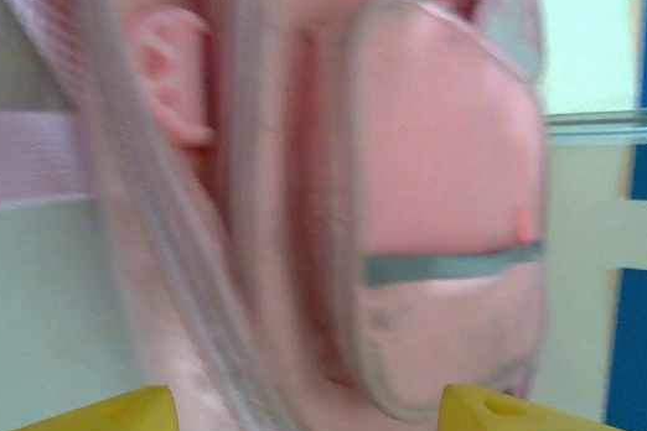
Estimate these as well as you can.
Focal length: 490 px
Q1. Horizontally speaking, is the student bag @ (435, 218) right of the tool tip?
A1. yes

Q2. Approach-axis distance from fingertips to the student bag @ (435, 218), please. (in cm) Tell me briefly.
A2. 10.1 cm from the fingertips.

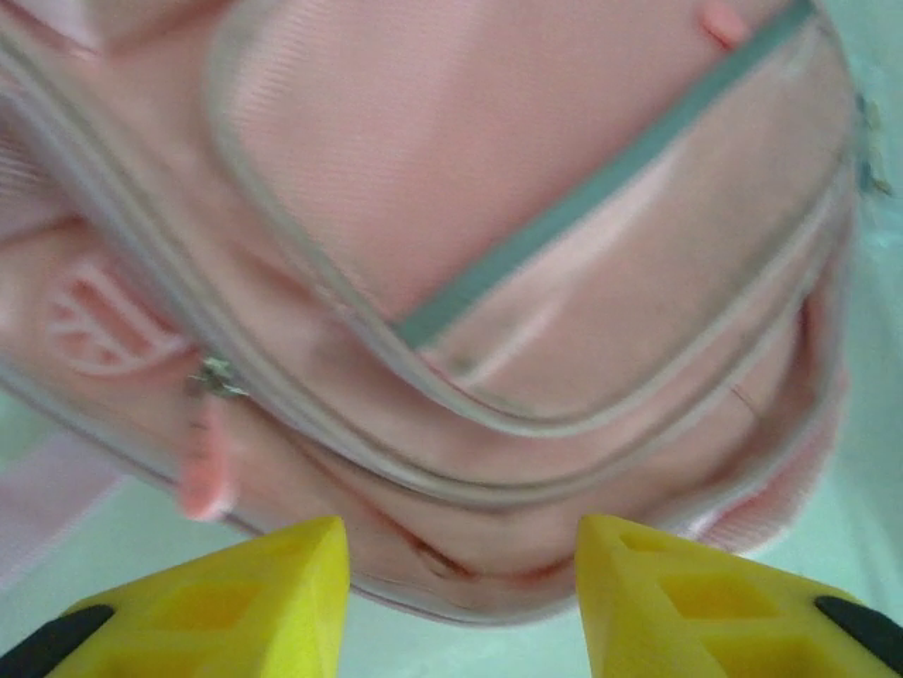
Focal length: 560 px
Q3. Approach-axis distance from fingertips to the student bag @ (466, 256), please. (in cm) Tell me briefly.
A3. 7.1 cm from the fingertips.

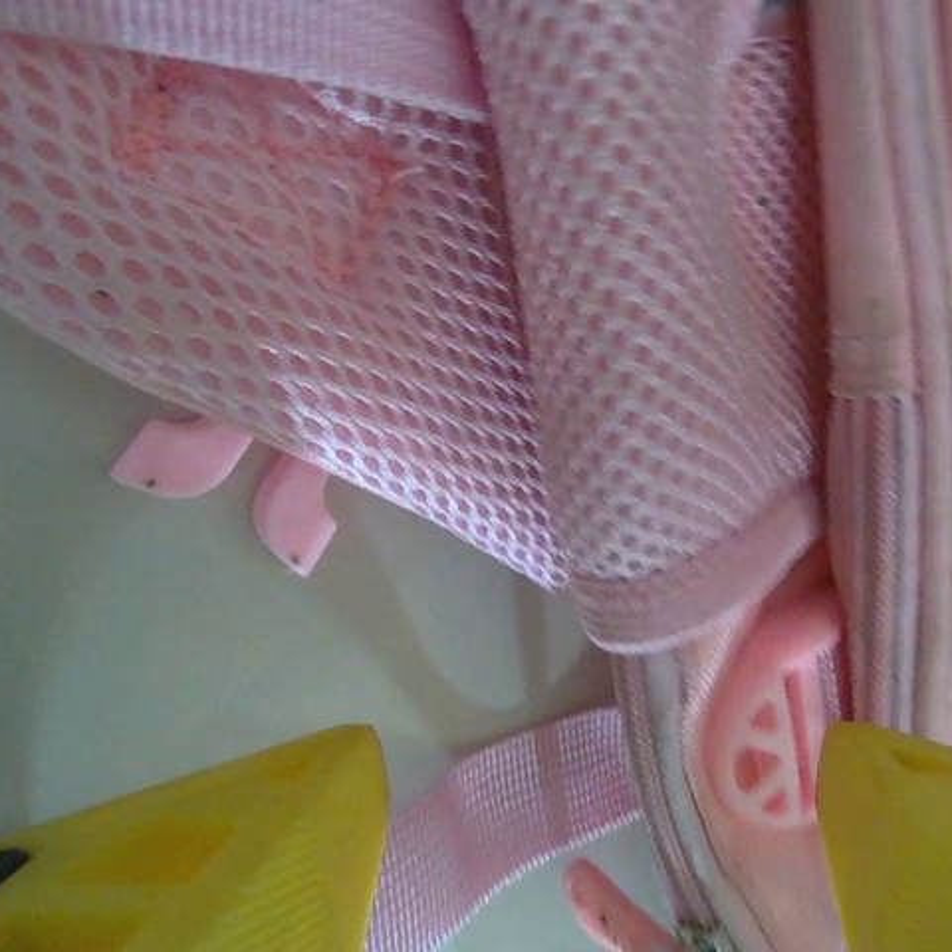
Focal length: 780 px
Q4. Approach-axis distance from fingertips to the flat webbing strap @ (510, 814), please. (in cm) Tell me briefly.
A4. 2.9 cm from the fingertips.

